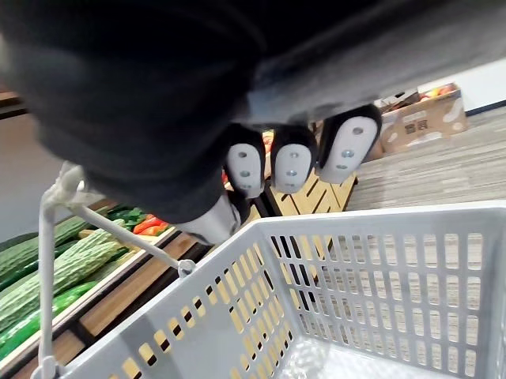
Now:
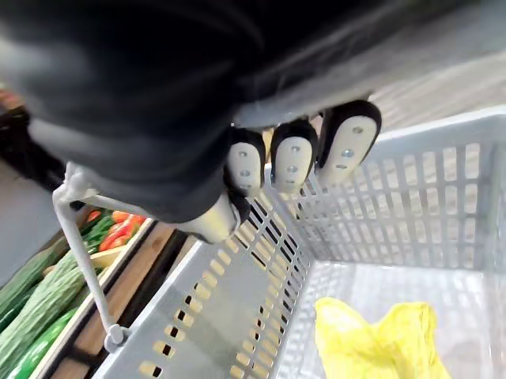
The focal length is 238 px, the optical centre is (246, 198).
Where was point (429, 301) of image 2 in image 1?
out of view
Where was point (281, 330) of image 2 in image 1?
out of view
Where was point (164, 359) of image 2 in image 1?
out of view
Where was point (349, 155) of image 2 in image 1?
on the gripper
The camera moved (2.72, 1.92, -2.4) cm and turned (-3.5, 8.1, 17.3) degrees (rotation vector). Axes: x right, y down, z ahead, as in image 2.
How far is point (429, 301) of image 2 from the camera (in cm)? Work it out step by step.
Match in image 1: out of view, so can't triangulate
Depth by eye ≈ 25.7 cm
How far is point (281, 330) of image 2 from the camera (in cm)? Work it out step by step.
Match in image 1: out of view, so can't triangulate
Depth by eye ≈ 31.0 cm
